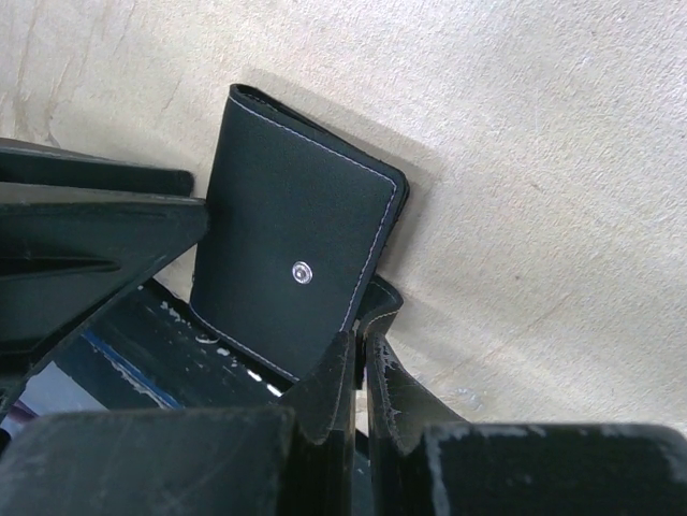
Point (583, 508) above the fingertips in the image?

no

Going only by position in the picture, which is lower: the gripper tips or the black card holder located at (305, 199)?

the gripper tips

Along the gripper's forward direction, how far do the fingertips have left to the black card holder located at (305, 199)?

5cm

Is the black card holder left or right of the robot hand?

left

